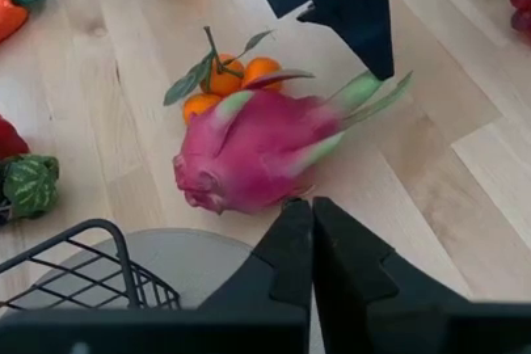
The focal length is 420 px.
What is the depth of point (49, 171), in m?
0.376
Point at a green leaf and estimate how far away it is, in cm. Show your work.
Pixel: (185, 84)
Endpoints: (164, 104), (210, 62)
Apparent size = sqrt((210 - 164)^2 + (104 - 62)^2) = 62 px
True size: about 5.7 cm
Depth = focal length * true size / apparent size = 420 * 5.7 / 62 = 38.6 cm
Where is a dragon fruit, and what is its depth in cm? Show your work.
Pixel: (261, 137)
Endpoints: (183, 193), (374, 78)
Apparent size = sqrt((374 - 183)^2 + (193 - 78)^2) = 223 px
True size: about 16.2 cm
Depth = focal length * true size / apparent size = 420 * 16.2 / 223 = 30.5 cm
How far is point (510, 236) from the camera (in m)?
0.290
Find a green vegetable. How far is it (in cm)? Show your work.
Pixel: (30, 193)
Endpoints: (30, 155), (30, 216)
Apparent size = 216 - 155 = 61 px
True size: about 5.5 cm
Depth = focal length * true size / apparent size = 420 * 5.5 / 61 = 37.9 cm
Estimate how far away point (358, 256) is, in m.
0.072
